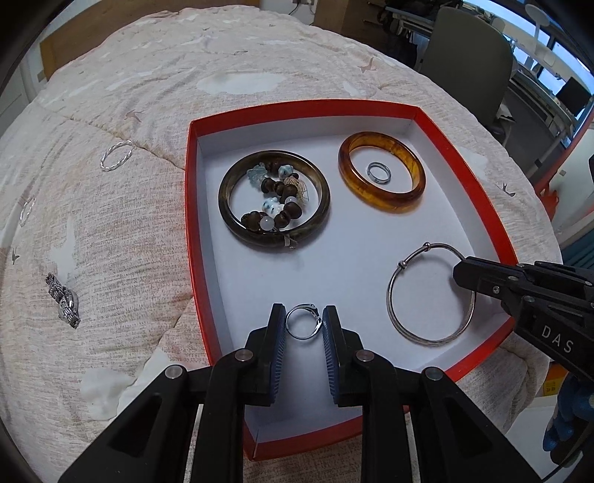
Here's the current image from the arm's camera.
Distance from camera: which is greater, the spot at column 188, row 197 or the spot at column 341, row 127? the spot at column 341, row 127
Estimate how far from the lens the spot at column 128, row 366 is. about 87 millimeters
Please compare the spot at column 223, row 333 and the spot at column 412, row 235 and say which is nearer to the camera. the spot at column 223, row 333
Any idea how far the spot at column 188, row 197 is from the spot at column 312, row 116? about 119 millimeters
Find which of the spot at column 312, row 116 and the spot at column 459, row 292 lies farther from the camera. the spot at column 312, row 116
Distance between the spot at column 128, row 366 and the spot at column 341, row 127 please about 231 millimeters
